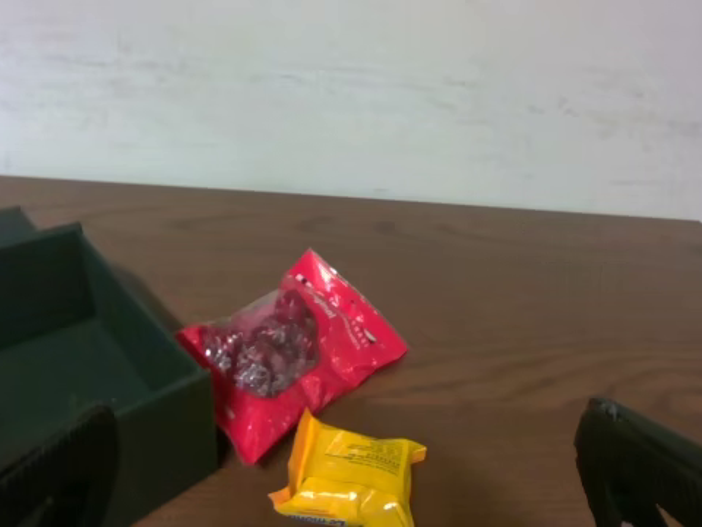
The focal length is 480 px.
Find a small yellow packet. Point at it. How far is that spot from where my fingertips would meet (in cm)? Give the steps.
Where the fingertips would meet: at (342, 436), depth: about 9.5 cm
Small yellow packet: at (345, 491), depth: about 24.1 cm
Forward = object depth - fingertip depth = 24.1 - 9.5 = 14.6 cm
Right of the fingertips: about 0.1 cm
Down from the fingertips: about 8.2 cm
Straight-line distance = sqrt(forward^2 + right^2 + down^2) = sqrt(14.6^2 + 0.1^2 + 8.2^2) = 16.7 cm
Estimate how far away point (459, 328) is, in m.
0.405
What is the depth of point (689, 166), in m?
0.622
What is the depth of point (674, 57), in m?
0.551
